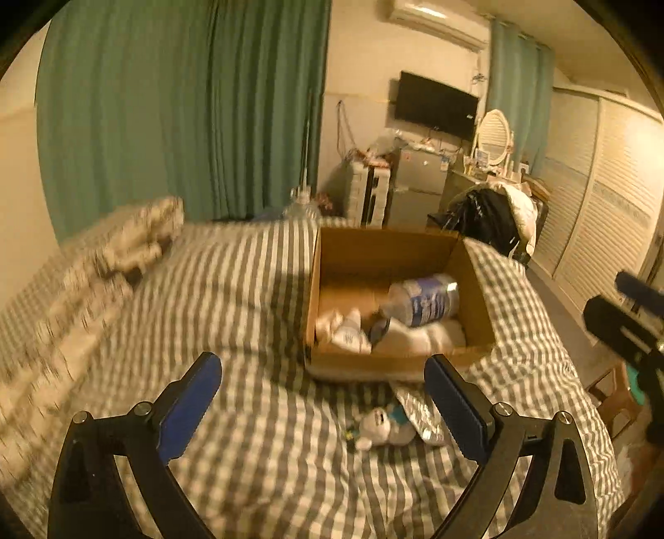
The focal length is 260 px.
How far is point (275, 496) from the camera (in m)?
0.149
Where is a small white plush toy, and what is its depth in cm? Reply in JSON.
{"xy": [379, 427], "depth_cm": 24.1}
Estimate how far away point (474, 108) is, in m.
1.505
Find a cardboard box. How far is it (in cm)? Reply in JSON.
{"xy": [356, 266], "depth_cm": 40.4}
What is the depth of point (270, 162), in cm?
191.7
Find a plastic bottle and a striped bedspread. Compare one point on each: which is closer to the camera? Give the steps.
Plastic bottle: at (418, 302), depth ≈ 30.6 cm
Striped bedspread: at (268, 464), depth ≈ 17.6 cm
Compare the depths: 17.6 < 30.6
Closer to the camera: striped bedspread
